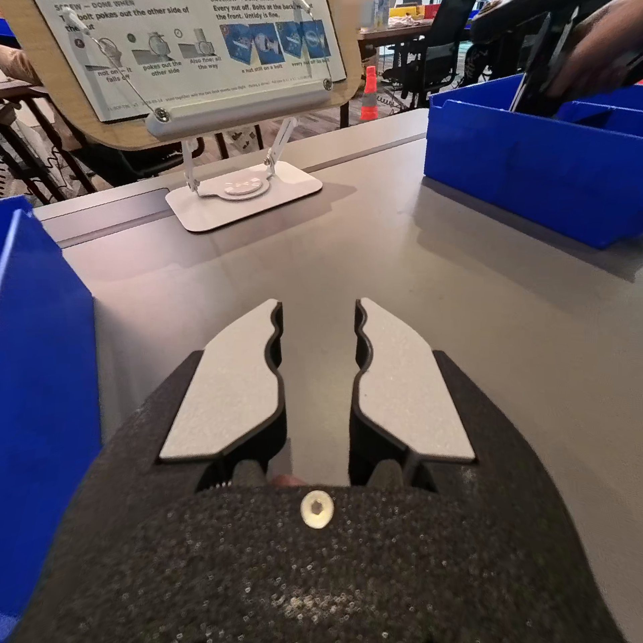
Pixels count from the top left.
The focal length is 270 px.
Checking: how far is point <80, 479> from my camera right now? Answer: 5.9 in
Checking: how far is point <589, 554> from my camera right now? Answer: 5.4 in
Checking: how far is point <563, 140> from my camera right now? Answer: 10.6 in
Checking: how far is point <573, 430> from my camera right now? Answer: 6.9 in
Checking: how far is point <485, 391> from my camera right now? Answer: 7.8 in
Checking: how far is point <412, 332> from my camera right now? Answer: 4.0 in
